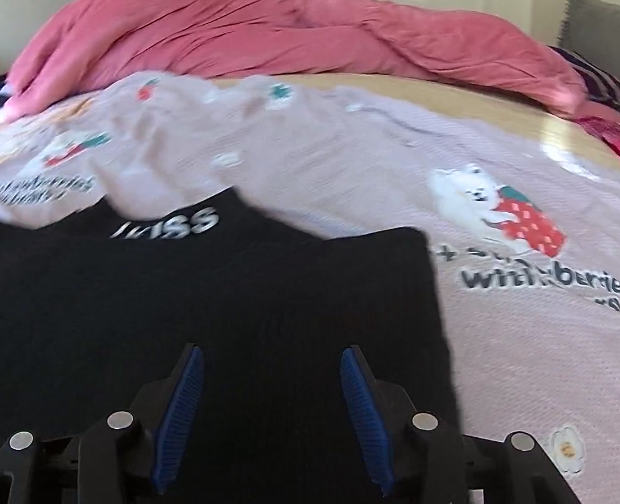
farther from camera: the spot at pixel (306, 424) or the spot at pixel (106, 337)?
the spot at pixel (106, 337)
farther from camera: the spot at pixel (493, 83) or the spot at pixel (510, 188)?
the spot at pixel (493, 83)
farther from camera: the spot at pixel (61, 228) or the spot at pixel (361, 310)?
the spot at pixel (61, 228)
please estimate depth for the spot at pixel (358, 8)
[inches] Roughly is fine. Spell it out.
thirty-two inches
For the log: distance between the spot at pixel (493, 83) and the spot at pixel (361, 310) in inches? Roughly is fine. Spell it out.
thirty-six inches
